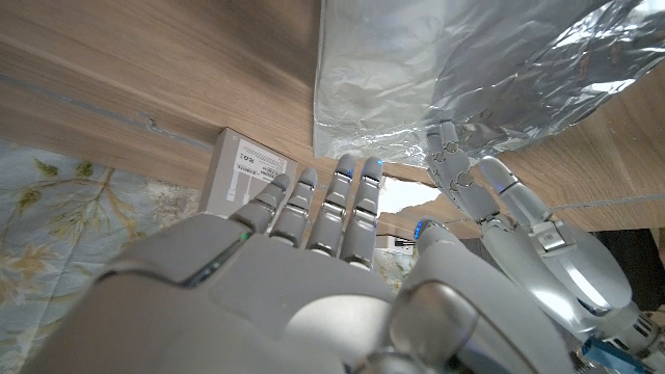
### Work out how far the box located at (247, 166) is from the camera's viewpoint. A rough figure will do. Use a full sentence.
The range from the camera to the box located at (247, 166) is 0.29 metres.

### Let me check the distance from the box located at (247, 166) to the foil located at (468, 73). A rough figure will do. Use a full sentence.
The box located at (247, 166) and the foil located at (468, 73) are 0.25 metres apart.

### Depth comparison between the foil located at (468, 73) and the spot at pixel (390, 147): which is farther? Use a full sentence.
When the foil located at (468, 73) and the spot at pixel (390, 147) are compared by camera distance, the farther is the spot at pixel (390, 147).

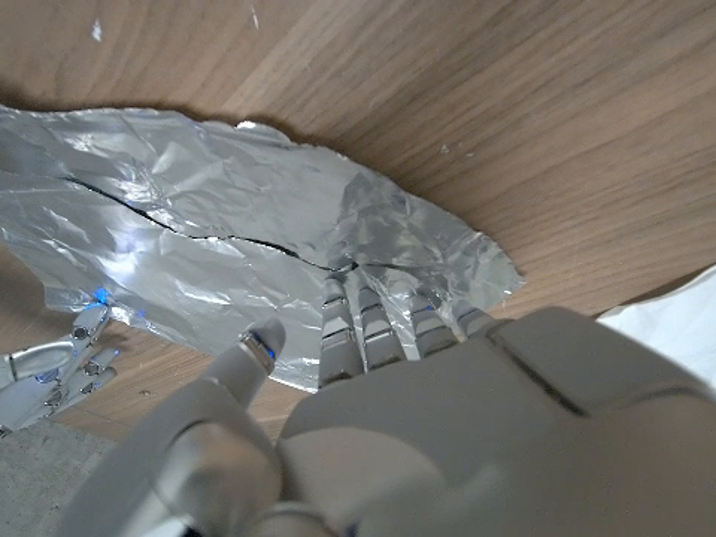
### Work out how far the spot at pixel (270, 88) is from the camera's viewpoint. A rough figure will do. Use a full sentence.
The range from the camera to the spot at pixel (270, 88) is 0.12 metres.

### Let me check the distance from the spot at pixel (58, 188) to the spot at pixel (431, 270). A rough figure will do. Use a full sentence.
The spot at pixel (58, 188) and the spot at pixel (431, 270) are 0.20 metres apart.

